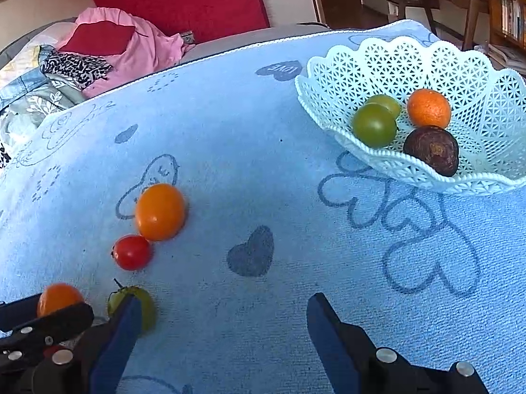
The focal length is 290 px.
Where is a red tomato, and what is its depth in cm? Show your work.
Position in the image: (131, 252)
Endpoints: (131, 235), (131, 270)
Size in pixels = 270 - 235 = 35 px
True size ~ 2.5 cm
Distance = focal length * true size / size in pixels = 290 * 2.5 / 35 = 20.7 cm
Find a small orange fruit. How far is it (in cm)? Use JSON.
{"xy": [428, 107], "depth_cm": 16.9}
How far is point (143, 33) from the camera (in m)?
1.655
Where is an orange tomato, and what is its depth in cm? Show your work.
Position in the image: (160, 210)
Endpoints: (160, 183), (160, 240)
Size in pixels = 240 - 183 = 57 px
True size ~ 4.2 cm
Distance = focal length * true size / size in pixels = 290 * 4.2 / 57 = 21.4 cm
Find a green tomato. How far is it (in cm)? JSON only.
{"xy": [373, 124], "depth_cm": 18.1}
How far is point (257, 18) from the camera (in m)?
2.392
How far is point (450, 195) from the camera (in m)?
0.150
